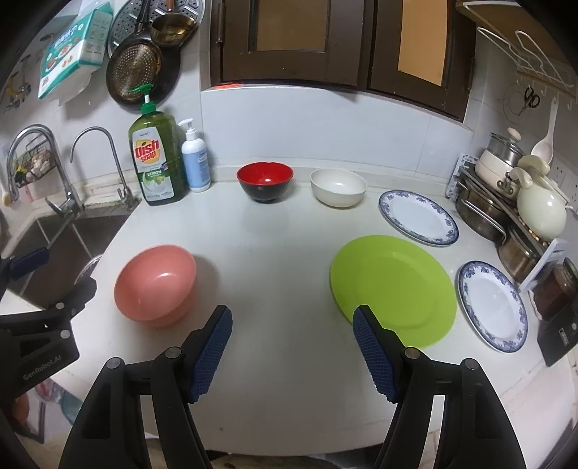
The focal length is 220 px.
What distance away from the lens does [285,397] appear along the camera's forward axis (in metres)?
0.207

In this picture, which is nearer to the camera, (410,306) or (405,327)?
(405,327)

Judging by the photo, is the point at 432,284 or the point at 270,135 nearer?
the point at 432,284

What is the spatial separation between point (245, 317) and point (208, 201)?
0.308 metres

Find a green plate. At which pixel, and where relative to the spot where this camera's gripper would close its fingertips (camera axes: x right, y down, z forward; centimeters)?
[391, 284], offset (15.7, 2.3, 19.5)

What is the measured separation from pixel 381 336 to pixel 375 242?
0.318m

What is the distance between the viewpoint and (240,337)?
0.259 m

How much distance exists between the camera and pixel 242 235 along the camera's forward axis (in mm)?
398

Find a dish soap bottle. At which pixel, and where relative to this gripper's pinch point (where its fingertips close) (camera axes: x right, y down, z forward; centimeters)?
(155,162), offset (-29.3, -21.9, 26.0)

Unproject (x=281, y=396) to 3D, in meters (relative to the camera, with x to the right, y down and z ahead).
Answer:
(-0.011, 0.166, 0.208)

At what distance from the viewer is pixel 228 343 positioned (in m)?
0.251

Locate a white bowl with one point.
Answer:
(339, 188)

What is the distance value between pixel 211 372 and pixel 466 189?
0.678m

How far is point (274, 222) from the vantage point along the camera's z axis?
43.1 centimetres

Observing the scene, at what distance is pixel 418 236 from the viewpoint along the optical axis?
1.350ft

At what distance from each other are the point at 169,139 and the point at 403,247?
51.6cm

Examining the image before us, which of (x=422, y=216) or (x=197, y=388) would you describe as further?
(x=422, y=216)

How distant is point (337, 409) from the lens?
196 millimetres

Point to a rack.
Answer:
(512, 201)

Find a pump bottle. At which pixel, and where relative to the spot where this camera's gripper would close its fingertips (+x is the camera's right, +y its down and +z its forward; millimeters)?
(195,158), offset (-220, -237, 315)

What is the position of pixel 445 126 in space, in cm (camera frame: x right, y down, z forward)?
(42.5, -33.5, 44.0)

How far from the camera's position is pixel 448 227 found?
447 millimetres

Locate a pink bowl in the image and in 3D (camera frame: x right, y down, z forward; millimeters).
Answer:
(155, 281), at (-208, 53, 294)
